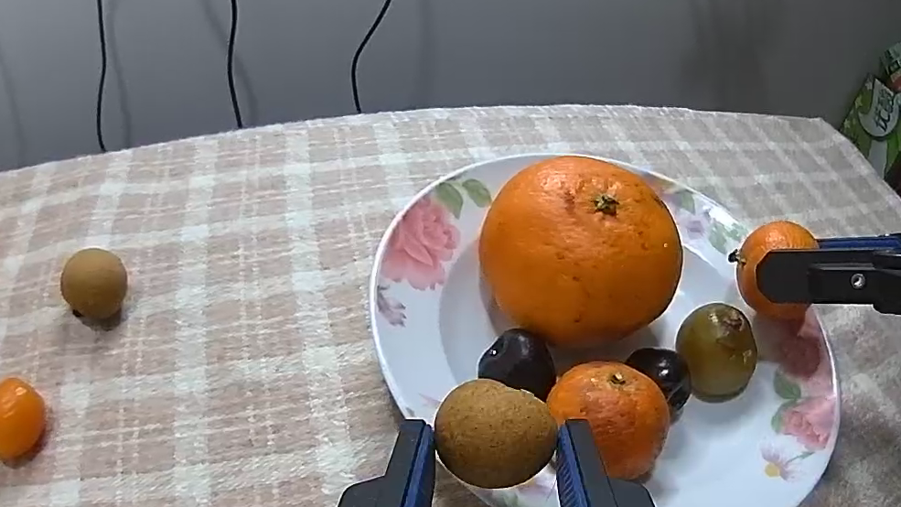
<question>Pulling the plate at (737, 461) to centre it in the picture: is the trailing edge its right or left side?</question>
<answer>right</answer>
<question>Moving straight at a fixed speed, which of the kiwi at (494, 433) or the large orange at (580, 242) would take the camera more seconds to touch?</question>
<answer>the large orange</answer>
